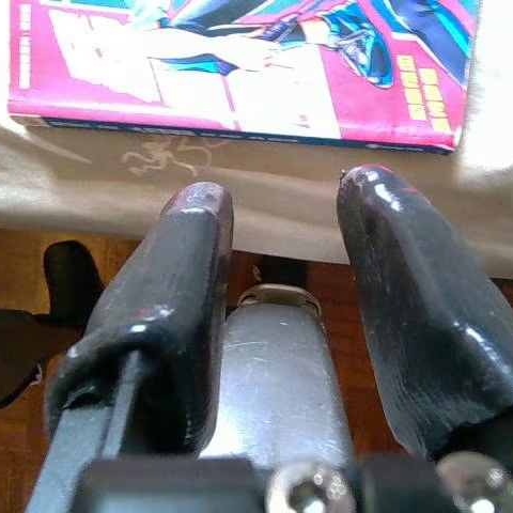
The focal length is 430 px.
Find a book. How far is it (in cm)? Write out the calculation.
Position in the image: (369, 74)
Opposite edges: (11, 76), (467, 76)
Apparent size = 467 - 11 = 456 px
Actual size ≈ 21.0 cm
Depth = focal length × actual size / apparent size = 430 × 21.0 / 456 = 19.8 cm
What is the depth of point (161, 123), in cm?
19.9
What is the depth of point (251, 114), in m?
0.196
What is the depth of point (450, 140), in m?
0.188
